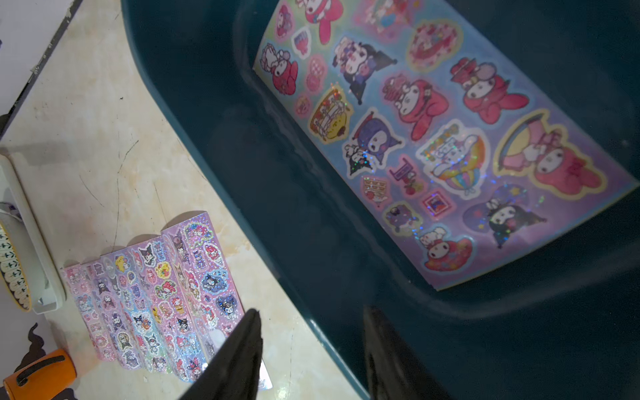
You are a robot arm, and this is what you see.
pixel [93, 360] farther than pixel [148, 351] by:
14 centimeters.
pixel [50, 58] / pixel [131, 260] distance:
26 centimeters.
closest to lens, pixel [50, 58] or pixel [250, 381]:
Pixel [250, 381].
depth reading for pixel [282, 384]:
20 centimeters.
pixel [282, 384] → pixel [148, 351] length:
23 centimeters.
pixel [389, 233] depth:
13 centimeters.
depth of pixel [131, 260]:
29 centimeters.
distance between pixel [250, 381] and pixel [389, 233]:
9 centimeters.
